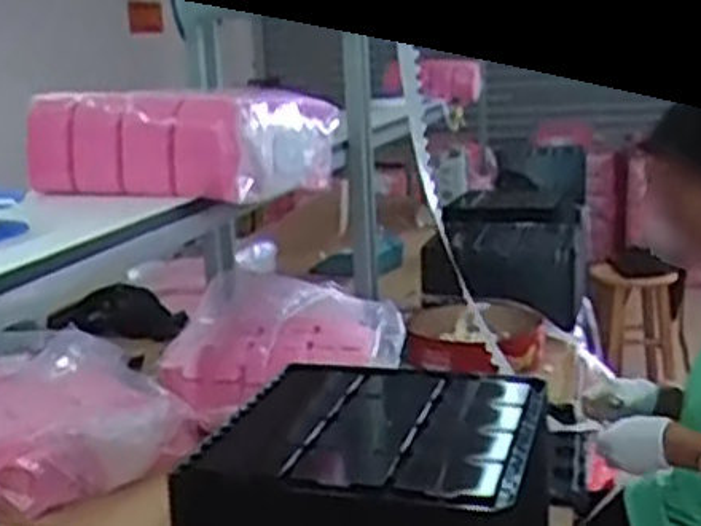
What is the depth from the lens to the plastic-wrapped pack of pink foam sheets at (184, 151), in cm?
138.0
